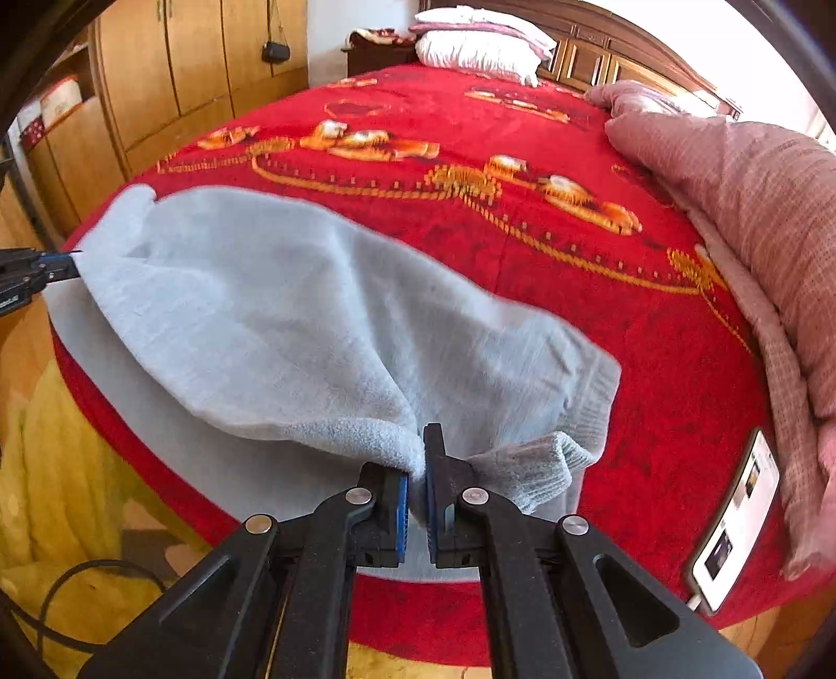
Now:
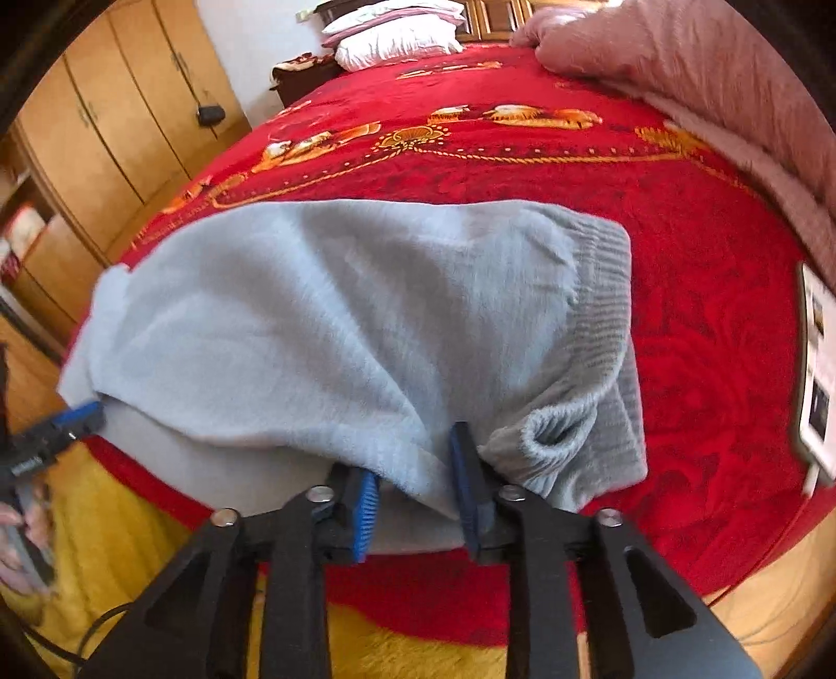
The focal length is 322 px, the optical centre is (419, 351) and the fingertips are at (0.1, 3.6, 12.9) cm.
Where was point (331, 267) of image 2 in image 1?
[367, 300]
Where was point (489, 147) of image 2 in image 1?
[532, 226]
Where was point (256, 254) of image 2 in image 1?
[297, 253]
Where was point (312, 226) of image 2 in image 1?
[362, 257]
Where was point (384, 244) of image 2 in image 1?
[427, 303]
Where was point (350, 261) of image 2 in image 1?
[388, 303]
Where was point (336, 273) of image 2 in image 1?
[371, 307]
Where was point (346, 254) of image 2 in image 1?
[386, 296]
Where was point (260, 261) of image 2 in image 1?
[299, 261]
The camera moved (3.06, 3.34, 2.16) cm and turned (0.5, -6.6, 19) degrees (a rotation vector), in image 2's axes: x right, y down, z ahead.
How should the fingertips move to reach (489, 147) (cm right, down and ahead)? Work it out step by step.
Match in image 1: (532, 226)
Lens distortion: too large to triangulate
Depth ≈ 23.7 cm
Right of the camera ≈ 6.2 cm
Down from the camera ≈ -17.9 cm
From the fingertips = (right, down, depth) - fingertips = (6.2, -17.9, 23.7) - (0.1, 3.6, 12.9) = (6.1, -21.5, 10.8) cm
Between the fingers? no
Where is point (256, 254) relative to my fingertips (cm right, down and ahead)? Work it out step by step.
Match in image 1: (297, 253)
Lens distortion: too large to triangulate
Depth ≈ 16.7 cm
Right of the camera ≈ -9.6 cm
Down from the camera ≈ -5.7 cm
From the fingertips = (right, down, depth) - fingertips = (-9.6, -5.7, 16.7) - (0.1, 3.6, 12.9) = (-9.7, -9.3, 3.8) cm
Between the fingers? no
